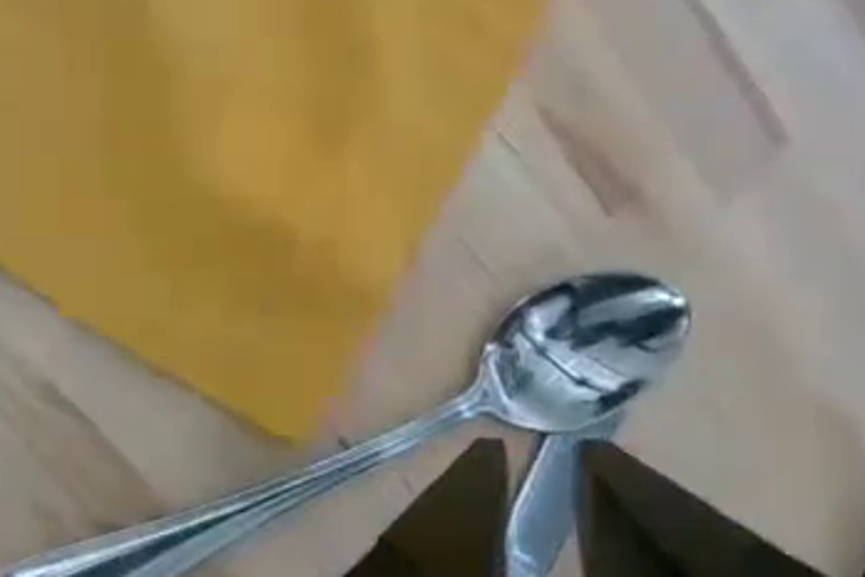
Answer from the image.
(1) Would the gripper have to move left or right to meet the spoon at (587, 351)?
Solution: right
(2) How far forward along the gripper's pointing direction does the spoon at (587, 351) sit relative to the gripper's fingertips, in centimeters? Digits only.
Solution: 10.0
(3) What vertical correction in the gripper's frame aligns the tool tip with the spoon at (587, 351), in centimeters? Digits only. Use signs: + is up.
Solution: -2.5
